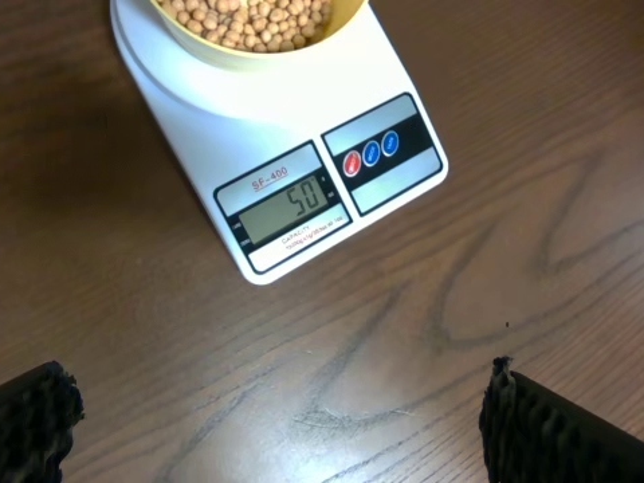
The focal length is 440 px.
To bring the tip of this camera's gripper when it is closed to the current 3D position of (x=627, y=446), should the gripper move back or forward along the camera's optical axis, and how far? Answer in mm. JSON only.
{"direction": "back", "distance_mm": 27}

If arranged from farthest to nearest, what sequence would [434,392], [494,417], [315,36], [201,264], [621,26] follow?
[621,26]
[434,392]
[201,264]
[315,36]
[494,417]

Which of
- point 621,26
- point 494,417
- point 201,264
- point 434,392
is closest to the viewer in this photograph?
point 494,417

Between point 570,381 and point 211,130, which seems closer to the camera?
point 211,130

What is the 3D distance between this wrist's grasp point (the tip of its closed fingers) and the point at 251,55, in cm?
15.1

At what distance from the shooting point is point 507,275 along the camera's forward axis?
0.312 metres

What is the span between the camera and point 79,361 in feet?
0.753

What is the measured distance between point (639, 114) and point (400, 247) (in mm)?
232

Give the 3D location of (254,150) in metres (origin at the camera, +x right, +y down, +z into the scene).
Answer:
(-0.039, -0.051, 0.245)

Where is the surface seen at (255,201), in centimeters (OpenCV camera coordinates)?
(-3.8, -2.2, 24.5)

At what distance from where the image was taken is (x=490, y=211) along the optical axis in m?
0.313

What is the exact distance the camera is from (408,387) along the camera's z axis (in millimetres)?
283

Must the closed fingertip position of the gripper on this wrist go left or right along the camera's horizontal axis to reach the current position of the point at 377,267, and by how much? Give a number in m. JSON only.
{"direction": "right", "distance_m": 0.044}

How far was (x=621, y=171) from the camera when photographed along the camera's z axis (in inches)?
13.73

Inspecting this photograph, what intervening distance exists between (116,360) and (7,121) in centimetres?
14.8

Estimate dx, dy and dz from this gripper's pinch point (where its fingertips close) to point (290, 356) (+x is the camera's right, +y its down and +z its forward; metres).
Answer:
(-0.010, 0.036, 0.169)

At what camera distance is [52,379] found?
0.085 meters

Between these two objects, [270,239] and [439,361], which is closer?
[270,239]

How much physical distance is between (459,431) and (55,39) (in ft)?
1.142

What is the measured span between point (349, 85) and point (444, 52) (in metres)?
0.095

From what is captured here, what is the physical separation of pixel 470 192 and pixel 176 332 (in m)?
0.214

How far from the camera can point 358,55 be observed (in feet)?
0.878

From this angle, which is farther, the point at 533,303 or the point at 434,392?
the point at 533,303

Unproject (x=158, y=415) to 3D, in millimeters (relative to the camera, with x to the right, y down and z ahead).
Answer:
(-92, 98, 239)

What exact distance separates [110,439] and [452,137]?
0.286 m

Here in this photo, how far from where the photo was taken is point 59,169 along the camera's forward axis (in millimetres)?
236

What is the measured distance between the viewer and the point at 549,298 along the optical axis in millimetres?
320
